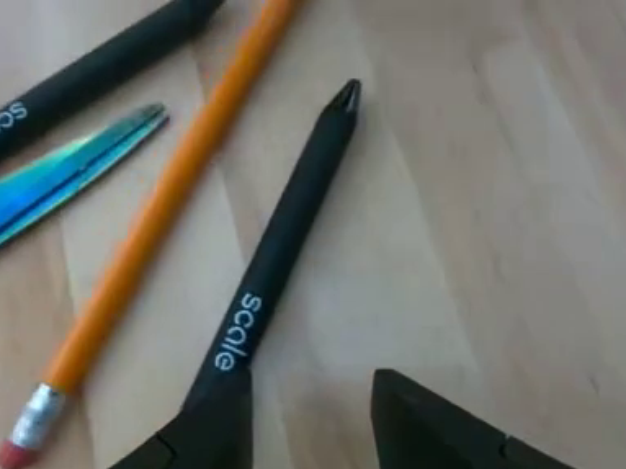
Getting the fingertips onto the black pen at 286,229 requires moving 1 centimeter to the left, 3 centimeters up and 3 centimeters forward.
